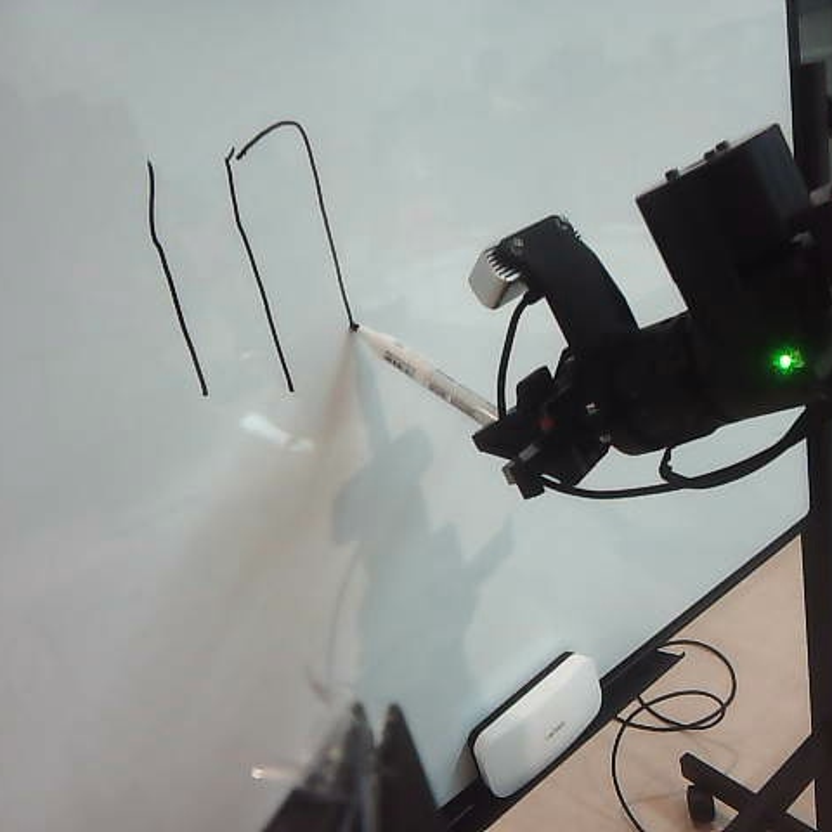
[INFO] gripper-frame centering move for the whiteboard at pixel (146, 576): left: 6.5 inches, down: 8.6 inches
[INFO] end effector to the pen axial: 15.9 inches
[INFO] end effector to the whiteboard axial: 11.2 inches
